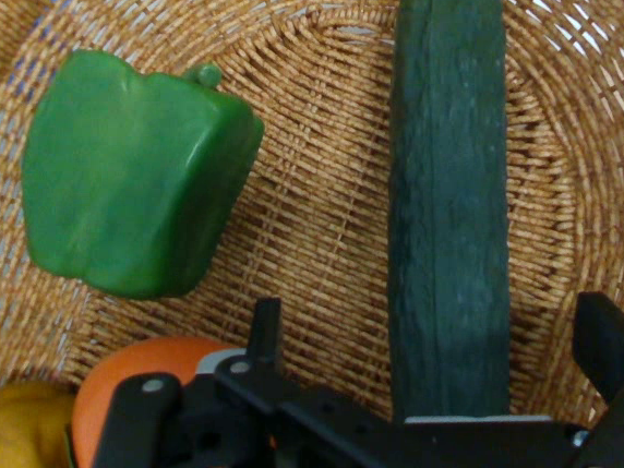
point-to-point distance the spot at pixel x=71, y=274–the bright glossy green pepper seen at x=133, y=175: 4cm
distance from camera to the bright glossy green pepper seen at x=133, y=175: 21cm
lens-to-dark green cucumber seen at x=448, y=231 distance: 20cm
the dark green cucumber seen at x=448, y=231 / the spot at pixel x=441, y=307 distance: 2cm
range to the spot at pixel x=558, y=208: 24cm
